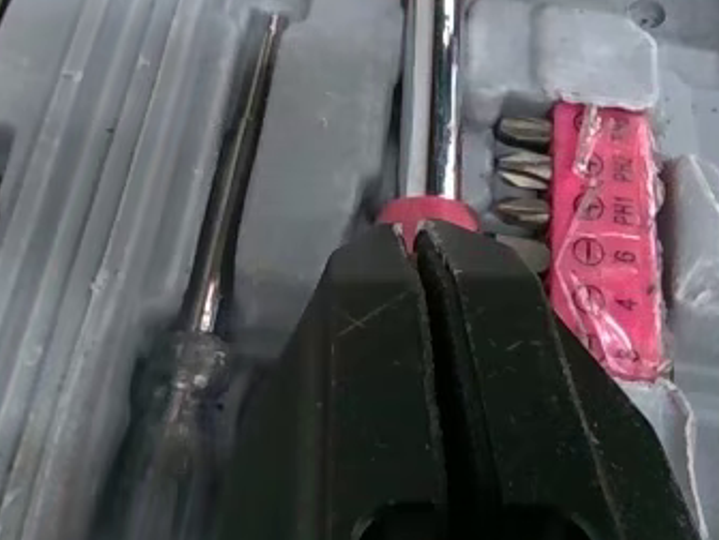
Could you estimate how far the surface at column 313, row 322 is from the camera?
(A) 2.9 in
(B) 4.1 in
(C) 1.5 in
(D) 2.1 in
A
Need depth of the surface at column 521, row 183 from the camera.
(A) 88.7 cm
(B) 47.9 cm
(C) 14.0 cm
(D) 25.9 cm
C
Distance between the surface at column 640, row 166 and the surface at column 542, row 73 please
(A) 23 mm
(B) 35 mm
A
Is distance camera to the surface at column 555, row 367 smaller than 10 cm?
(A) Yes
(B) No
A
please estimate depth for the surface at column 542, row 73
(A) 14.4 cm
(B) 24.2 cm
A
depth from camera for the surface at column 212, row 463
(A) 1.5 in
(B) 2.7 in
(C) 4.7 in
C
